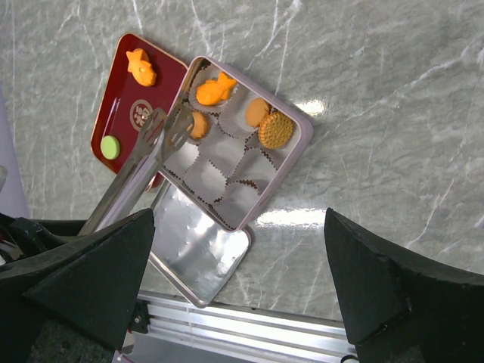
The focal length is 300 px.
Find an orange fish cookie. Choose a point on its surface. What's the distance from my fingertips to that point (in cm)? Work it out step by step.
Where the fingertips would meet: at (236, 216), depth ≈ 14.9 cm
Orange fish cookie: at (214, 91), depth ≈ 42.4 cm
Ahead = object depth - fingertip depth = 42.4 - 14.9 = 27.5 cm
Right of the fingertips ≈ -4.2 cm
Down from the fingertips ≈ -14.5 cm
Total distance = √(ahead² + right² + down²) = √(27.5² + (-4.2)² + (-14.5)²) = 31.4 cm
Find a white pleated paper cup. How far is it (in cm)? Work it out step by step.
Pixel: (202, 178)
Edges: (190, 167), (221, 196)
Span in pixels = √((221 - 190)² + (196 - 167)²) = 42 px
Physical span ≈ 6.6 cm
Distance from the camera = focal length · physical span / span in pixels = 300 · 6.6 / 42 = 47.1 cm
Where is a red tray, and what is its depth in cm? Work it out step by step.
Pixel: (126, 98)
Edges: (107, 166), (156, 47)
Span in pixels = √((156 - 107)² + (166 - 47)²) = 129 px
Physical span ≈ 23.9 cm
Distance from the camera = focal length · physical span / span in pixels = 300 · 23.9 / 129 = 55.6 cm
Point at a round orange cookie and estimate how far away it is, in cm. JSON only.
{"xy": [276, 128], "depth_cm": 37.7}
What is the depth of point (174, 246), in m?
0.537
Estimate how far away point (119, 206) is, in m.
0.320
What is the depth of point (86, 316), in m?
0.089
